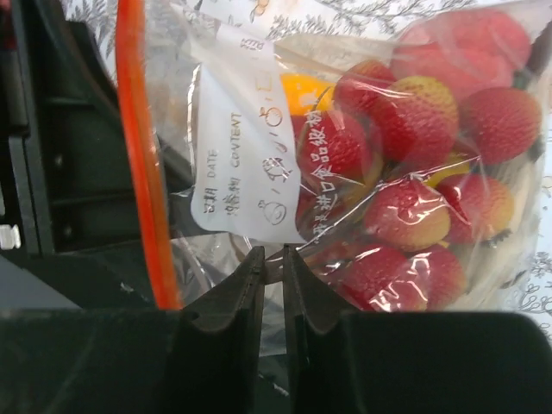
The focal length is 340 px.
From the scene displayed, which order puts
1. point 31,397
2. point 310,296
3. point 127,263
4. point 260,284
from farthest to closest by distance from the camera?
point 127,263
point 260,284
point 310,296
point 31,397

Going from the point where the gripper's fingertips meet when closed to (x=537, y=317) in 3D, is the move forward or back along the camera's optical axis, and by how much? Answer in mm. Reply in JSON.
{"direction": "forward", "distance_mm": 92}

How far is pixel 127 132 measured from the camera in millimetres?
137

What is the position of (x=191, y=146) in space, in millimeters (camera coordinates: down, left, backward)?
(-30, 39, -156)

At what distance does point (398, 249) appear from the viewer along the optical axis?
0.545ft

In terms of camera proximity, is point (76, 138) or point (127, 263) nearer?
point (76, 138)

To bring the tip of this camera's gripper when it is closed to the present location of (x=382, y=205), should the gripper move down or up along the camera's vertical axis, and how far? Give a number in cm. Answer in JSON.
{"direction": "up", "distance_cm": 2.2}

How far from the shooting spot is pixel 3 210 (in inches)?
5.08

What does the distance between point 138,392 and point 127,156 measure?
13.4 cm

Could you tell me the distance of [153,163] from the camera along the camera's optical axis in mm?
143

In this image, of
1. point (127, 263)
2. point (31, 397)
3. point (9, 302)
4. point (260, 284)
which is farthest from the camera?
point (9, 302)

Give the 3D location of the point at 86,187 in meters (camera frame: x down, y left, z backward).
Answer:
(-0.010, 0.081, -0.144)

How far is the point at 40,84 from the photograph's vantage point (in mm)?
123

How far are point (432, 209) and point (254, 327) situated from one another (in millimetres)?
111

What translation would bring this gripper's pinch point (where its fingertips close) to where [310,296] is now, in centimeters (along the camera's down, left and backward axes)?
(0.3, -1.0, 6.0)

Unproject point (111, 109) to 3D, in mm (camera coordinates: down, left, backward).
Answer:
(-40, 65, -134)

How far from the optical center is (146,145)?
0.461 ft

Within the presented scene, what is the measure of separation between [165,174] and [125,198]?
20 mm

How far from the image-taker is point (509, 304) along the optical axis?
241 millimetres

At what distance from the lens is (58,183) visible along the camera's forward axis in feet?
0.445

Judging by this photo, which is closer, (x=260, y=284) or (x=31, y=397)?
(x=31, y=397)

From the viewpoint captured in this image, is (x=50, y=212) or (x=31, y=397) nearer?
(x=31, y=397)

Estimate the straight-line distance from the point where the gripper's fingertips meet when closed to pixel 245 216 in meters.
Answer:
0.025

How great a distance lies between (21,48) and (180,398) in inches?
5.13

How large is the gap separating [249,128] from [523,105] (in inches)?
5.22

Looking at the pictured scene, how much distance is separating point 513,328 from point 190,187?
14.3cm

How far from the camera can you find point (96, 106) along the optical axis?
130 mm
